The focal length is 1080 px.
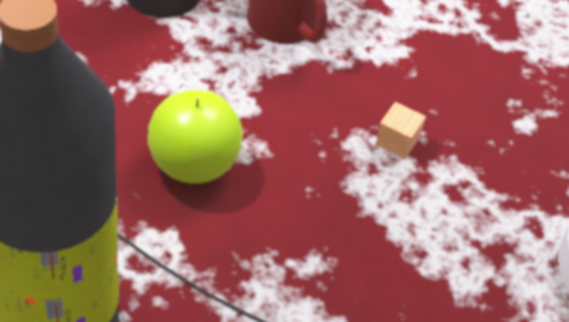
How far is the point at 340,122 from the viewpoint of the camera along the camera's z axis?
946mm

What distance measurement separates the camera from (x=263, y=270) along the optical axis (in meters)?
0.838

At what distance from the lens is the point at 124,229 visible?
33.44 inches

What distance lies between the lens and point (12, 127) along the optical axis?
1.884 ft

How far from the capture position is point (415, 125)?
35.98 inches

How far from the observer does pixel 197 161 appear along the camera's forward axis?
0.840 m

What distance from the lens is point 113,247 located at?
27.43 inches

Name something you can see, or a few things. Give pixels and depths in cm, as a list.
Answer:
- bottle (45, 193): 60.0 cm
